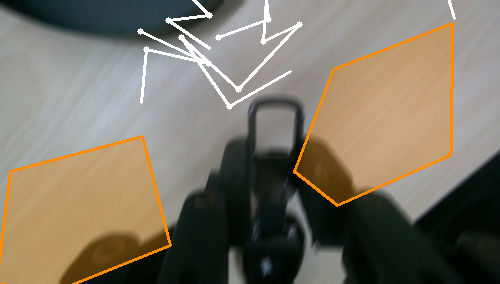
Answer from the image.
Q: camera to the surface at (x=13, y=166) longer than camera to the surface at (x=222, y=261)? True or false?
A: True.
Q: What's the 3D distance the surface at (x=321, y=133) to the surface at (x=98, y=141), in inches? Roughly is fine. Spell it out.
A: Five inches.
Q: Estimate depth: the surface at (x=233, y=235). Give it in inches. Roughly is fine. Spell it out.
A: Three inches.
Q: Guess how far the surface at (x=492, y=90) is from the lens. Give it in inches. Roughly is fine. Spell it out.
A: Seven inches.
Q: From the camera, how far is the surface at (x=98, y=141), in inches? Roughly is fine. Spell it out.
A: Six inches.
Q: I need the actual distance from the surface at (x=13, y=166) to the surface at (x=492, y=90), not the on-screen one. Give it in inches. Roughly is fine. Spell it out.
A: Twelve inches.
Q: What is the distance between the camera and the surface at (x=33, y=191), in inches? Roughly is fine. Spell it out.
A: Six inches.
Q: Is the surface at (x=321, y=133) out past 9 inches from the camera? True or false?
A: False.
